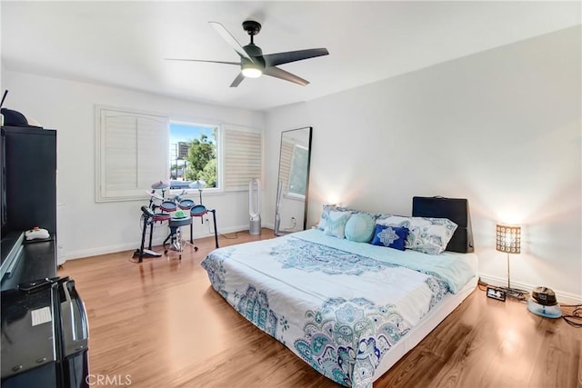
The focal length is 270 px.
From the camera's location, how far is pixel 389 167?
3.87 meters

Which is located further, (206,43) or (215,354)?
(206,43)

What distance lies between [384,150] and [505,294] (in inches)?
86.6

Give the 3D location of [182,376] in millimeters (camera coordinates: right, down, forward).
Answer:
(-687, 1155, 1698)

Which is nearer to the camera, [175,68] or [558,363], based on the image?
[558,363]

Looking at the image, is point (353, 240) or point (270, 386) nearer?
point (270, 386)

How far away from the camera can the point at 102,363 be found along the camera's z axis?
5.91ft

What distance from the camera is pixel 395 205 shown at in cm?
381

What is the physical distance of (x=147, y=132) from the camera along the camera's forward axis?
176 inches

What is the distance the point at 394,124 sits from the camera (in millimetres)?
3787

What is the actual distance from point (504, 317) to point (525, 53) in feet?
8.55

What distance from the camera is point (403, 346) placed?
1.87 meters

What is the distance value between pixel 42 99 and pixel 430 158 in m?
5.20

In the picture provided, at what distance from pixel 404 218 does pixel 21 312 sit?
3.27m

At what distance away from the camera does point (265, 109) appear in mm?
5707

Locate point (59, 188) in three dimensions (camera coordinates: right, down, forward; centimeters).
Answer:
(-325, -8, 377)

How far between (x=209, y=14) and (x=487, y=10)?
2.28 m

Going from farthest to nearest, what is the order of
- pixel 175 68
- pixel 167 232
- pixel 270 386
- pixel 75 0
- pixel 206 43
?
pixel 167 232 > pixel 175 68 > pixel 206 43 > pixel 75 0 > pixel 270 386

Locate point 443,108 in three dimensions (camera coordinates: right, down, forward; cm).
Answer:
(188, -105, 331)

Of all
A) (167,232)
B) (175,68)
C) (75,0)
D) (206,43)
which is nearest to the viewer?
(75,0)

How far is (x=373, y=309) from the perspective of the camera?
1726 millimetres

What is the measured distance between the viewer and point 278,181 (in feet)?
18.5

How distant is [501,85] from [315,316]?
310cm
